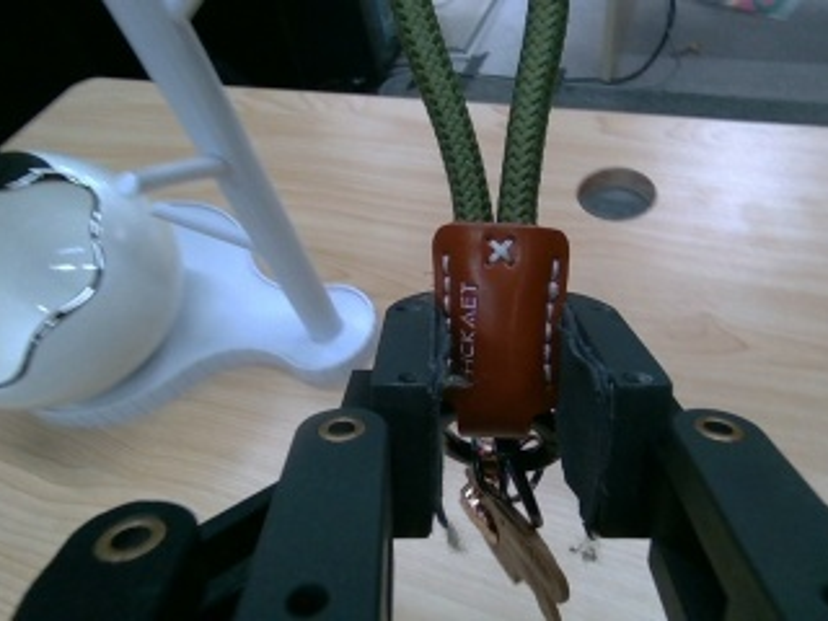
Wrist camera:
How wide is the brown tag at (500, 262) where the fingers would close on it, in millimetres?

17 mm

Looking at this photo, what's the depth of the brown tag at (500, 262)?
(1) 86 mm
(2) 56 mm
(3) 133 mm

(1)

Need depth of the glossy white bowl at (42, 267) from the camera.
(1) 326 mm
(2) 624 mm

(1)

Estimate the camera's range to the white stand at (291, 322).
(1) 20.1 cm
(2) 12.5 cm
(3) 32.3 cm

(3)

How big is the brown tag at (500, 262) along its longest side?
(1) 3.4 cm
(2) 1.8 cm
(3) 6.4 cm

(1)

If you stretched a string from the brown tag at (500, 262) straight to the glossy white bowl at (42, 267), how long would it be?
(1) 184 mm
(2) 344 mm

(2)

